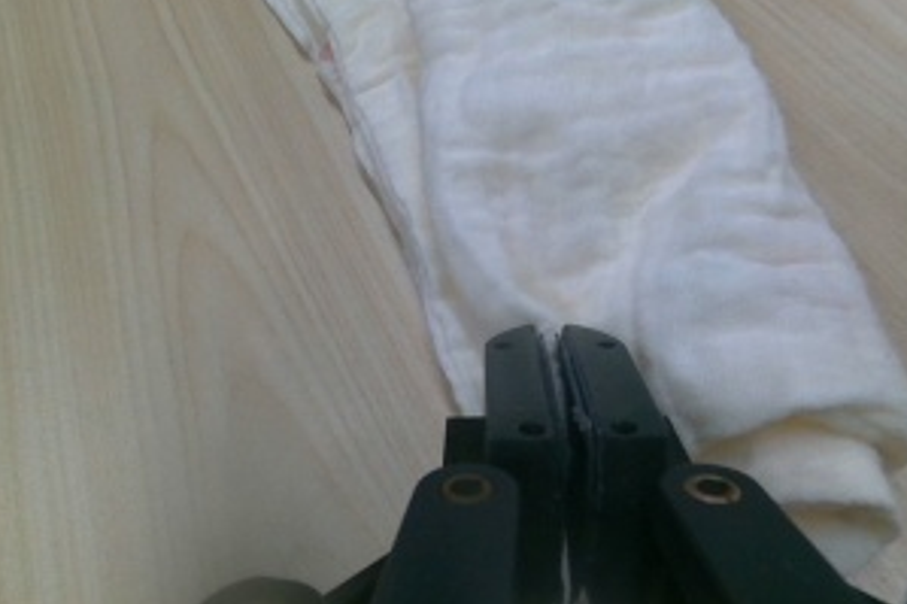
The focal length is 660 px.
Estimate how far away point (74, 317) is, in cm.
15.0
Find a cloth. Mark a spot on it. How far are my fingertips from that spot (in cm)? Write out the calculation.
Where the fingertips would meet: at (542, 393), depth ~ 11.2 cm
Cloth: at (608, 174), depth ~ 11.0 cm
Forward = object depth - fingertip depth = 11.0 - 11.2 = -0.2 cm
Right of the fingertips ~ 1.1 cm
Down from the fingertips ~ -3.7 cm
Distance = sqrt(forward**2 + right**2 + down**2) = sqrt((-0.2)**2 + 1.1**2 + (-3.7)**2) = 3.9 cm
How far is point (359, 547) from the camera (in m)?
0.114
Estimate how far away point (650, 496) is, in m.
0.071
